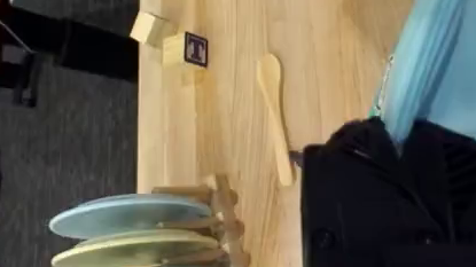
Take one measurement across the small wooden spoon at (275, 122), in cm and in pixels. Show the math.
Actual span ≈ 10.9 cm
Opposite edges: (267, 55), (283, 185)
Span in the image = √((283 − 267)² + (185 − 55)²) = 131 px
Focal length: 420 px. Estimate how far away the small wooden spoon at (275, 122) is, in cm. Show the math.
Depth = focal length × actual span / span in the image = 420 × 10.9 / 131 = 34.9 cm
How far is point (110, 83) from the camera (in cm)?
201.2
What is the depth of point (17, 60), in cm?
240.9
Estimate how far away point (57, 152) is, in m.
2.184
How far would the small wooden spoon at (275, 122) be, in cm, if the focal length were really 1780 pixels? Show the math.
Depth = focal length × actual span / span in the image = 1780 × 10.9 / 131 = 148.1 cm
